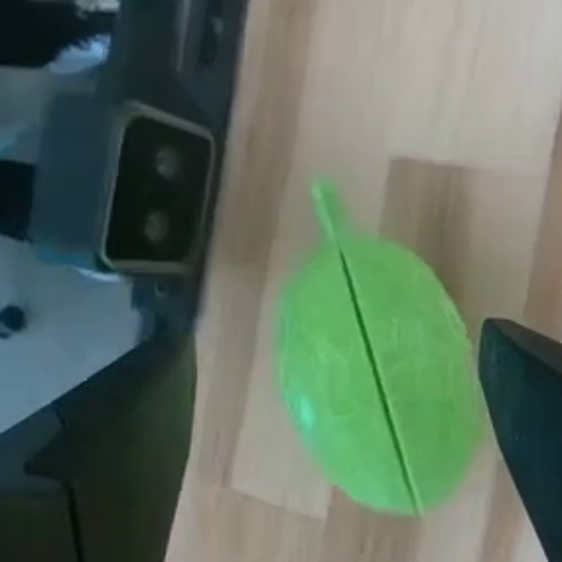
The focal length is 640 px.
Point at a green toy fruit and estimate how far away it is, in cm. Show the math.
Position in the image: (379, 385)
Opposite edges: (317, 252), (442, 500)
Size in pixels = √((442 - 317)² + (500 - 252)²) = 278 px
Real size ≈ 6.4 cm
Distance from the camera = focal length × real size / size in pixels = 640 × 6.4 / 278 = 14.7 cm
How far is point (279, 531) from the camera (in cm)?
19.6
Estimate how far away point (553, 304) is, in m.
0.169
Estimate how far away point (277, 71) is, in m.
0.202
